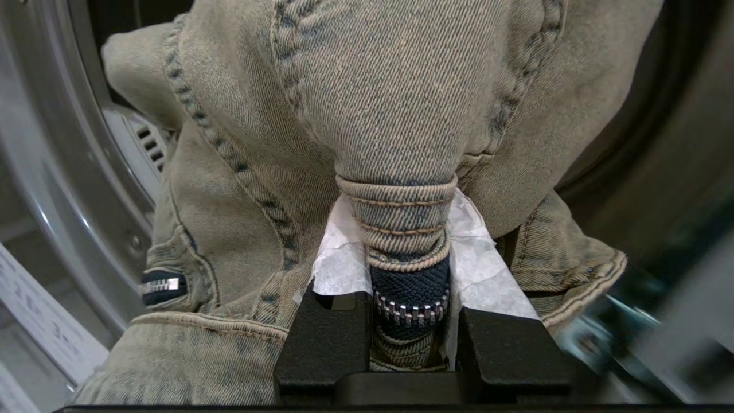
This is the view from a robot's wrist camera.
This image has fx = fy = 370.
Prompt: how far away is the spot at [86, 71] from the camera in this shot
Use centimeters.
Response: The depth is 28.3 centimeters.

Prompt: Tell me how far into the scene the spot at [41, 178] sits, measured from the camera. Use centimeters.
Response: Estimated at 31.3 centimeters.

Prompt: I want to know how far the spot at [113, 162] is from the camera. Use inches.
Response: Its depth is about 11.7 inches.

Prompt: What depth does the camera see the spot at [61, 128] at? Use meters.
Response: It's roughly 0.303 meters from the lens.

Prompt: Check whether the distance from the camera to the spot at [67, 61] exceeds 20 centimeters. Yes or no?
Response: Yes.

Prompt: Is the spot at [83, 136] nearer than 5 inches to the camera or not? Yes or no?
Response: No.

